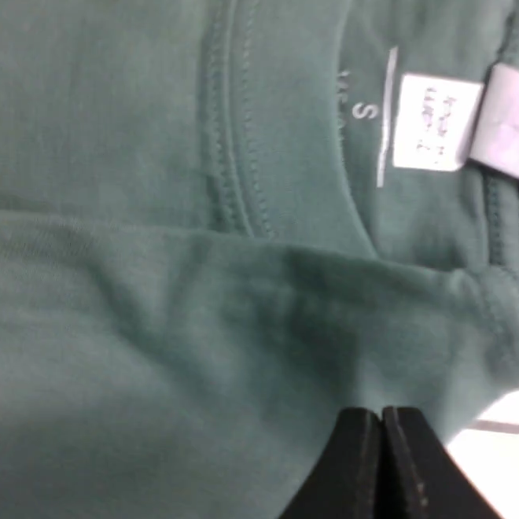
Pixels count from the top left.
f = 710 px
Would the white label @ [438, 101] go between two walls 0.8 cm apart? (Y/N) N
From this vantage point, how far off is the white label @ [438, 101]? Answer in cm. Digits only. 16.3
